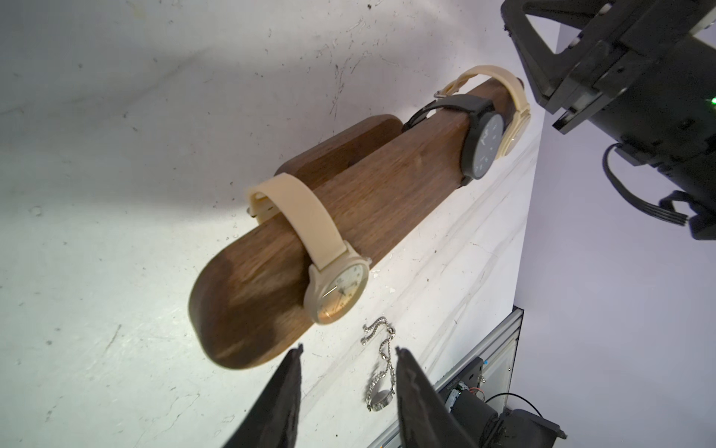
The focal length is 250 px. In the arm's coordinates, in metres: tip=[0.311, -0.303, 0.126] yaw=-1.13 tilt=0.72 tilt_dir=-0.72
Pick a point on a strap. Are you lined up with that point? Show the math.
Strap: at (282, 195)
Going straight down, the gripper lands at: (315, 328)
Error right in the image ≈ -0.012 m
Error up in the image ≈ 0.059 m
Image right, in the arm's axes = (cos(yaw), sin(yaw)) = (cos(-1.13), sin(-1.13)) = (0.427, -0.904)
Image up, in the arm's axes = (-sin(yaw), cos(yaw)) = (0.904, 0.427)
Move = error right × image right + error up × image up = -0.012 × (0.427, -0.904) + 0.059 × (0.904, 0.427) = (0.048, 0.036) m
Target = tip + move = (0.311, -0.303) + (0.048, 0.036) = (0.359, -0.267) m
Length of the move = √(0.048² + 0.036²) = 0.060 m
Lined up (within 0.02 m)? 0.060 ≥ 0.02, so no
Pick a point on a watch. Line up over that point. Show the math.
Watch: at (339, 268)
Going straight down, the gripper lands at: (315, 328)
Error right in the image ≈ 0.002 m
Error up in the image ≈ 0.032 m
Image right, in the arm's axes = (cos(yaw), sin(yaw)) = (cos(-1.13), sin(-1.13)) = (0.427, -0.904)
Image up, in the arm's axes = (-sin(yaw), cos(yaw)) = (0.904, 0.427)
Move = error right × image right + error up × image up = 0.002 × (0.427, -0.904) + 0.032 × (0.904, 0.427) = (0.030, 0.012) m
Target = tip + move = (0.311, -0.303) + (0.030, 0.012) = (0.341, -0.291) m
Length of the move = √(0.030² + 0.012²) = 0.032 m
Lined up to begin with (within 0.02 m)? 0.032 ≥ 0.02, so no
